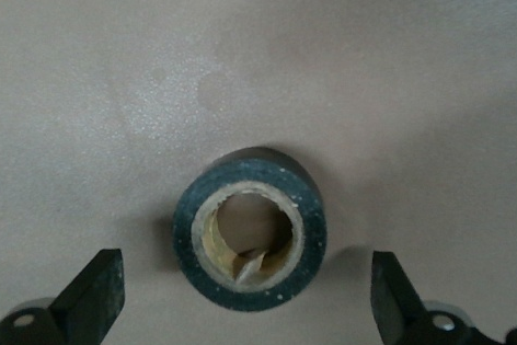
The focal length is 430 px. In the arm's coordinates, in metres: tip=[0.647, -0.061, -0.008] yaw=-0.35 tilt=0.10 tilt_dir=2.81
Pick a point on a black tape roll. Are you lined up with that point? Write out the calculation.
Black tape roll: pixel (250, 228)
Where the gripper would land: (247, 279)
Offset right in the image ≈ 0.003 m
Offset up in the image ≈ 0.023 m
Image right, in the arm's axes = (cos(yaw), sin(yaw)) = (cos(-0.35), sin(-0.35)) = (0.939, -0.343)
Image up, in the arm's axes = (-sin(yaw), cos(yaw)) = (0.343, 0.939)
Move = offset right × image right + offset up × image up = 0.003 × (0.939, -0.343) + 0.023 × (0.343, 0.939) = (0.011, 0.021) m
Goal = tip + move = (0.647, -0.061) + (0.011, 0.021) = (0.658, -0.040) m
Distance to move = √(0.011² + 0.021²) = 0.024 m
Lined up (within 0.02 m)? 0.024 ≥ 0.02, so no
